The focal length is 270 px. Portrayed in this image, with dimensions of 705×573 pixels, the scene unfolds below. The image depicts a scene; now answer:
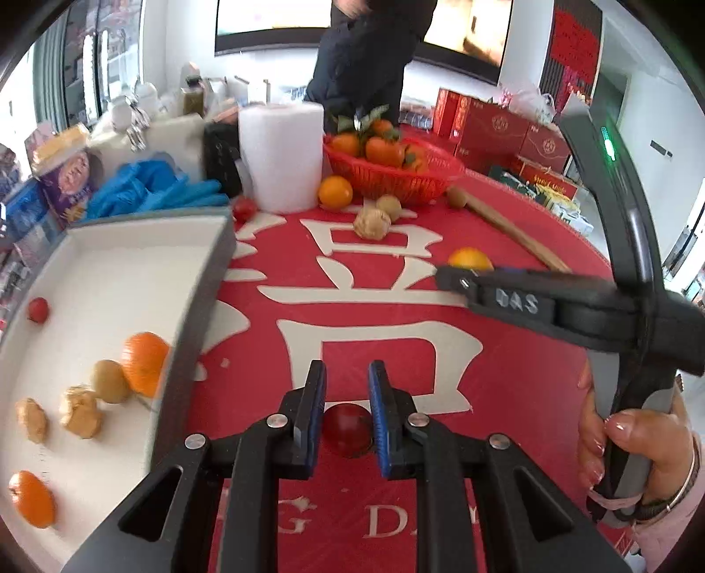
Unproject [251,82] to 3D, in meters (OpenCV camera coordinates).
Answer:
(-0.555, -1.286, 1.137)

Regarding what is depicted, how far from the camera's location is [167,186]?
211mm

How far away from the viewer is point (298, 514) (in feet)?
0.301

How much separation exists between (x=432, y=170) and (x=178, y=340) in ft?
1.086

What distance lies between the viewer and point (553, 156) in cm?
106.6

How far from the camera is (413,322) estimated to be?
0.560ft

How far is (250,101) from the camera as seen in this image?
1.229m

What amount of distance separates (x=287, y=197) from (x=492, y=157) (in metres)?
1.401

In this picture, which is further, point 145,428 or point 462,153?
point 462,153

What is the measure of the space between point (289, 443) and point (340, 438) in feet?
0.106

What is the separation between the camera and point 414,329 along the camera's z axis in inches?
6.59

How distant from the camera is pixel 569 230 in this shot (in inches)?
12.99

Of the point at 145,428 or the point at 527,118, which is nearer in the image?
the point at 145,428

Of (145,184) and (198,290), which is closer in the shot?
(198,290)

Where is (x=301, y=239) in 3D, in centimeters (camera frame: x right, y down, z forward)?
(-3.6, -5.1, 21.6)

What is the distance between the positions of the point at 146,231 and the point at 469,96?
1.445 metres

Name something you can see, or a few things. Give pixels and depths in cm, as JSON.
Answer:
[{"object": "white tray", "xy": [132, 273], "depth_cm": 16.8}, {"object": "small red fruit", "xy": [346, 429], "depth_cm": 9.7}, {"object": "red tablecloth", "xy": [506, 374], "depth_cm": 14.9}]

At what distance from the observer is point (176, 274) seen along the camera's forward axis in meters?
0.173
